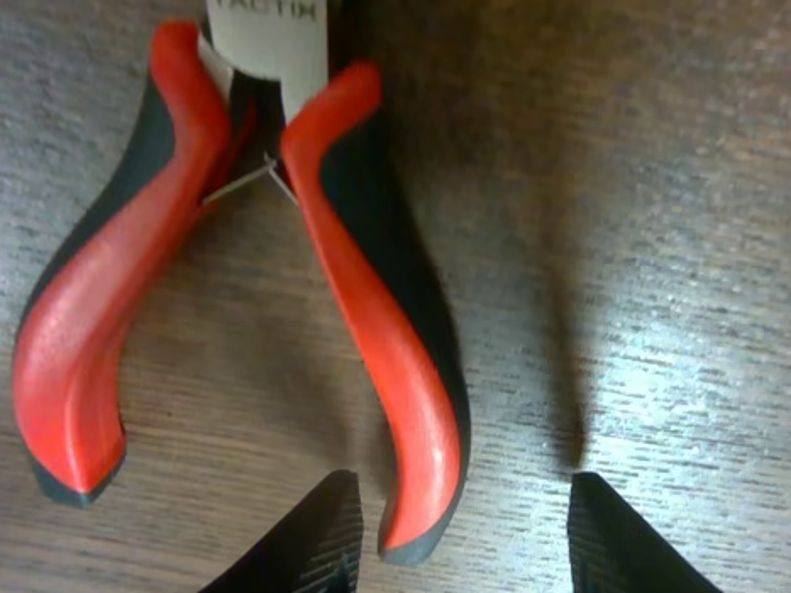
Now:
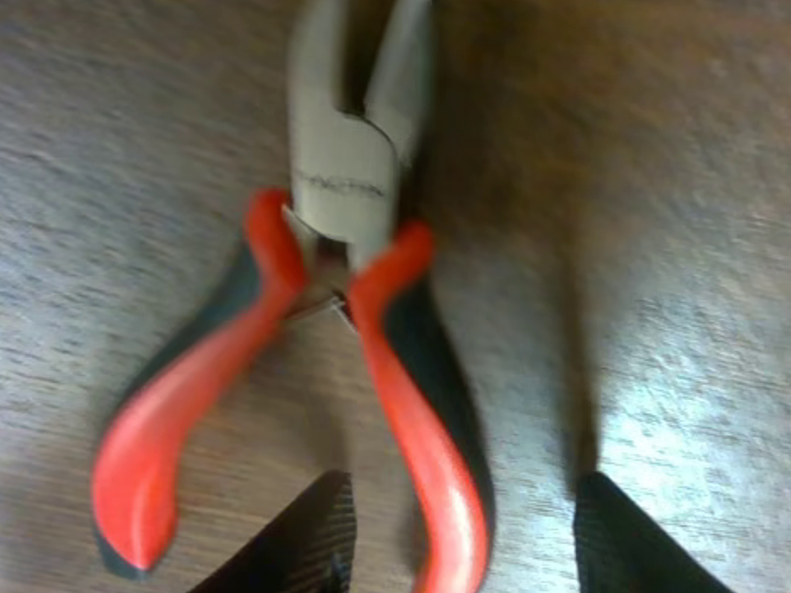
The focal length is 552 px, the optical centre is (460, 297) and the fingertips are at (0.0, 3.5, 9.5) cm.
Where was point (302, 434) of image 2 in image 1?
[253, 341]
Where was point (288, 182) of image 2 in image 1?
[203, 6]
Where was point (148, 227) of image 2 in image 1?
[43, 87]
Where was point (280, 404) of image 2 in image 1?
[225, 305]
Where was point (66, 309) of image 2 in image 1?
out of view
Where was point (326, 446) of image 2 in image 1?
[281, 355]
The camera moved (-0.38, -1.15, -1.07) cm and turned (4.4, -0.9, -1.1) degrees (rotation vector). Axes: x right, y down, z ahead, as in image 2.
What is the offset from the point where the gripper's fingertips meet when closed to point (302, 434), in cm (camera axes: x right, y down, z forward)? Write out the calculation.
In image 1: (253, 341)
Lens distortion: small
With the camera's turn undone = (253, 341) rotated by (-4.4, 0.9, 1.1) degrees = (260, 380)
Shift in y = 380 - 434 = -54 px
Pixels from centre = 380 - 297 = 83 px
Depth = (focal length * move down - pixels from centre * move ahead) / shift = (552 * (-1.15) - 83 * (-1.07)) / (-54) = (-634.8 - (-88.81)) / (-54) = -545.99 / (-54) = 10.1 cm
Right of the camera = (x - centre x) * depth / focal length = (302 - 460) * 10.1 / 552 = -2.9 cm
Down from the camera = (y - centre y) * depth / focal length = (434 - 297) * 10.1 / 552 = 2.5 cm
Offset = (right, down, depth) - fingertips = (-2.9, 2.5, 10.1) - (0.0, 3.5, 9.5) = (-2.9, -1.0, 0.6) cm
Between the fingers? maybe
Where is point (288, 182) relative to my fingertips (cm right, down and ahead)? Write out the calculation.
In image 1: (203, 6)
Lens distortion: small
With the camera's turn undone = (203, 6) rotated by (-4.4, 0.9, 1.1) degrees = (228, 55)
Shift in y = 55 - 182 = -127 px
Pixels from centre = 55 - 297 = -242 px
Depth = (focal length * move down - pixels from centre * move ahead) / shift = (552 * (-1.15) - (-242) * (-1.07)) / (-127) = (-634.8 - 258.94) / (-127) = -893.74 / (-127) = 7.0 cm
Right of the camera = (x - centre x) * depth / focal length = (288 - 460) * 7.0 / 552 = -2.2 cm
Down from the camera = (y - centre y) * depth / focal length = (182 - 297) * 7.0 / 552 = -1.5 cm
Offset = (right, down, depth) - fingertips = (-2.2, -1.5, 7.0) - (0.0, 3.5, 9.5) = (-2.2, -5.0, -2.5) cm
Between the fingers? no
